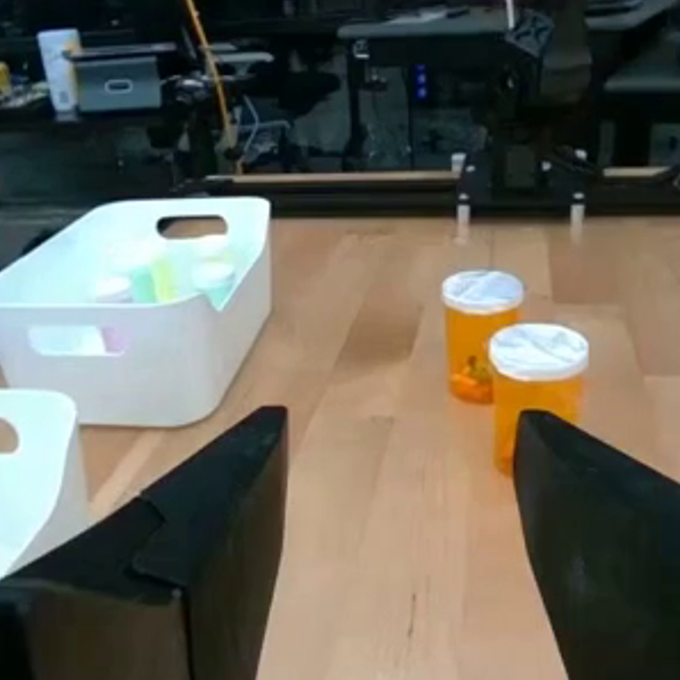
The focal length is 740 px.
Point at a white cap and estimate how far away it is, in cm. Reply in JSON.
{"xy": [539, 352], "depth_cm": 35.0}
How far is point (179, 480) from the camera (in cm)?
8.0
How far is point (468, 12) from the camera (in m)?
1.23
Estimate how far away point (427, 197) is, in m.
0.77
